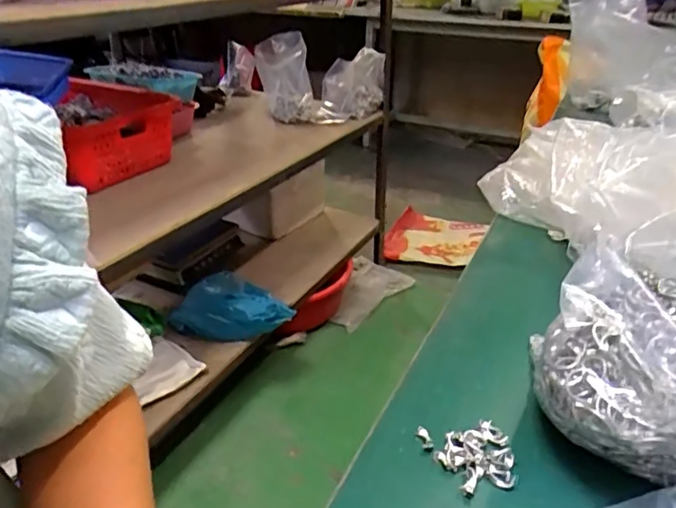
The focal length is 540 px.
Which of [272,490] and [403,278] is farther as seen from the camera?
[403,278]

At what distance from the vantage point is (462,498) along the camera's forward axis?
1.171ft

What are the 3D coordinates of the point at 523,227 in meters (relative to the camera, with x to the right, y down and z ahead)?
(0.236, -0.034, 0.689)

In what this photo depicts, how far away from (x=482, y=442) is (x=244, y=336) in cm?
95.6

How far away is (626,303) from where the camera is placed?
366 millimetres

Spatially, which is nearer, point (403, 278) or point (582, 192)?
point (582, 192)

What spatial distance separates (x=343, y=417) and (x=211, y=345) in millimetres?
400

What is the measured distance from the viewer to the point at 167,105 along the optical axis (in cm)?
125.1

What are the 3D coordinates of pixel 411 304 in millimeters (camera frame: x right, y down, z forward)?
(246, 169, 1814)

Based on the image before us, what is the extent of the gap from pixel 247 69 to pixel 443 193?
1.081 metres

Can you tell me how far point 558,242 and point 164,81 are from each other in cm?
122.3

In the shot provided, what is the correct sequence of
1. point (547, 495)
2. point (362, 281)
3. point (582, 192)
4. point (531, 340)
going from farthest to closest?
point (362, 281), point (582, 192), point (531, 340), point (547, 495)

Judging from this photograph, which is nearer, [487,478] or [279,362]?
[487,478]

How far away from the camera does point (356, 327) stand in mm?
1685

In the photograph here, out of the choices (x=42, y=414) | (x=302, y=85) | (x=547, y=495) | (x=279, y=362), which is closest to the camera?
(x=42, y=414)

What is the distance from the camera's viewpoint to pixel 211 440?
129.9 centimetres

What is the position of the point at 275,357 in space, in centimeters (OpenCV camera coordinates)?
(-17.7, 29.4, 153.7)

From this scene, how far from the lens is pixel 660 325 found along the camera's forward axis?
0.341 meters

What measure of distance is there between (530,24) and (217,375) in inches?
62.39

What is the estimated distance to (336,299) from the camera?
176.3 centimetres

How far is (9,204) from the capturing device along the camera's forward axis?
21.5 cm

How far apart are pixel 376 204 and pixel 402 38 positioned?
84.1 cm

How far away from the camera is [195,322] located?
130.1 centimetres
